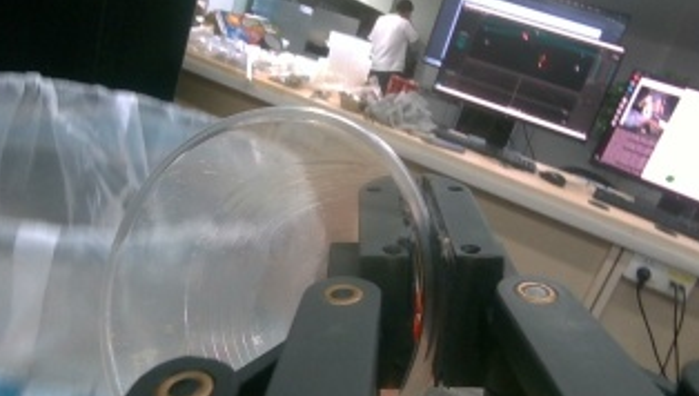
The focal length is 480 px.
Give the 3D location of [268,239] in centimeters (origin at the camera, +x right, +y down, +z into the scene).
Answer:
(-2.6, 1.3, 15.9)

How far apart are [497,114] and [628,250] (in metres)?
0.677

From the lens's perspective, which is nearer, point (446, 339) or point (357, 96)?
point (446, 339)

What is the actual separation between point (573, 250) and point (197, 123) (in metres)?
1.315

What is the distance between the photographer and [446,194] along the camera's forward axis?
0.332 ft

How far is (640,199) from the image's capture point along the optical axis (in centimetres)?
163.6

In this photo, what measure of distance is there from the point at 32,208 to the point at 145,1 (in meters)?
0.977

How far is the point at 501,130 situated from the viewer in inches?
72.82

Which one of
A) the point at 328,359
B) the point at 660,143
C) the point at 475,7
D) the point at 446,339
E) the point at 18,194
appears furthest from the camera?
the point at 475,7

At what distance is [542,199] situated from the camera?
4.583 feet

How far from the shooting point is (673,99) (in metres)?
1.490

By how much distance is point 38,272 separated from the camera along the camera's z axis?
0.538ft

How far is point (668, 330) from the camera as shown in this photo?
4.366 feet

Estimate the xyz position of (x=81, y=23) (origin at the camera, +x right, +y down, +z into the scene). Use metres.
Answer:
(-0.603, -0.394, 1.086)

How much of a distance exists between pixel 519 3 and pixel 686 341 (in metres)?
2.965

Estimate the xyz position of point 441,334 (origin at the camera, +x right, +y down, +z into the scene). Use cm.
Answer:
(1.6, 2.3, 8.2)

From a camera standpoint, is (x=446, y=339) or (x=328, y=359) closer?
(x=328, y=359)

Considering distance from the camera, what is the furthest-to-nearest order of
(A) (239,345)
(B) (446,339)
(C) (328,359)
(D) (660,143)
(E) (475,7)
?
(E) (475,7) → (D) (660,143) → (A) (239,345) → (B) (446,339) → (C) (328,359)

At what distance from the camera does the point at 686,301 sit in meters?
1.299

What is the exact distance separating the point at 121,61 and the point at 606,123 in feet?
4.964

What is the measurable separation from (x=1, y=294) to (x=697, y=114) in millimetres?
1797

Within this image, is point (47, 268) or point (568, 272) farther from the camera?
point (568, 272)

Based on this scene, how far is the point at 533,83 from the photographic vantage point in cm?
168.9
